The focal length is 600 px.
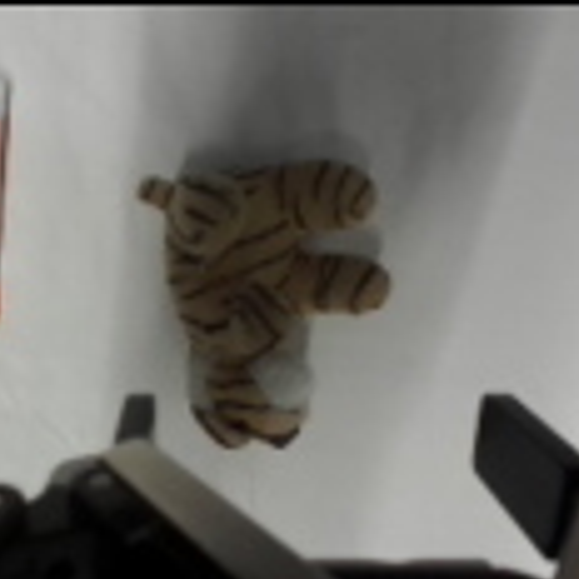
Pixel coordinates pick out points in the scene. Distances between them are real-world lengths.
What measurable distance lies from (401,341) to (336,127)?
11.3cm

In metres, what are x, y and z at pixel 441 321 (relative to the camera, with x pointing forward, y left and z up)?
(0.320, -0.075, -0.017)

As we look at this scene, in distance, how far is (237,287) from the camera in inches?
10.02

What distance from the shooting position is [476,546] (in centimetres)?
36.4

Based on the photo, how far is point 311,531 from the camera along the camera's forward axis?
0.35 meters

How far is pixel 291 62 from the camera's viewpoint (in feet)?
0.90

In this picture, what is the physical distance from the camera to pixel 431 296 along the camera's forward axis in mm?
315

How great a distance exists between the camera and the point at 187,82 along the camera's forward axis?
271mm

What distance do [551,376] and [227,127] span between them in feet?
0.69

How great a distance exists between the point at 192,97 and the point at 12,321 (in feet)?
0.47

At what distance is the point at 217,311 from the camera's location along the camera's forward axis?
251 millimetres

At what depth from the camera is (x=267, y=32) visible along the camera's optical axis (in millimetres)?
269

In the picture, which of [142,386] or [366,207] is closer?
[366,207]

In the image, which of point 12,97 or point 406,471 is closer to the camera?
point 12,97

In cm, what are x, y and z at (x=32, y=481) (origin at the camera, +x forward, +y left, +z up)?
(32.1, 14.6, -11.0)

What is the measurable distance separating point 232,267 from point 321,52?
0.335ft

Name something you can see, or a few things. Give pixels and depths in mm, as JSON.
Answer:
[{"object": "tiger", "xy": [262, 296], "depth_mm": 254}]

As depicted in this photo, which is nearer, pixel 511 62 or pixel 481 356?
pixel 511 62
